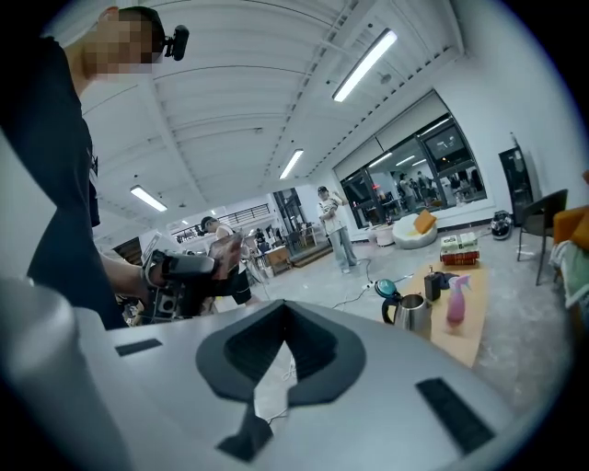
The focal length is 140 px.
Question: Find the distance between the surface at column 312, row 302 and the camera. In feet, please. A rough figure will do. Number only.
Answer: 6

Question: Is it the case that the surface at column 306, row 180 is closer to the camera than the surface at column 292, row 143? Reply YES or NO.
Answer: NO

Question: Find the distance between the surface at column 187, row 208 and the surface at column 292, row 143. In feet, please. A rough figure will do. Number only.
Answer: 10

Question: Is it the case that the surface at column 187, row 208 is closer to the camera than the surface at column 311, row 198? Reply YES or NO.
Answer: YES

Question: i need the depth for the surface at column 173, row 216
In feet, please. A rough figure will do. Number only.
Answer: 11

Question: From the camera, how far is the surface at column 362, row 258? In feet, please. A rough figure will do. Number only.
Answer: 9

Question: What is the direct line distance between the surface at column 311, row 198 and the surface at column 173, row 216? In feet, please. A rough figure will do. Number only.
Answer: 14

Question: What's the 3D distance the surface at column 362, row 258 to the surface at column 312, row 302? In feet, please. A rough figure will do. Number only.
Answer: 5

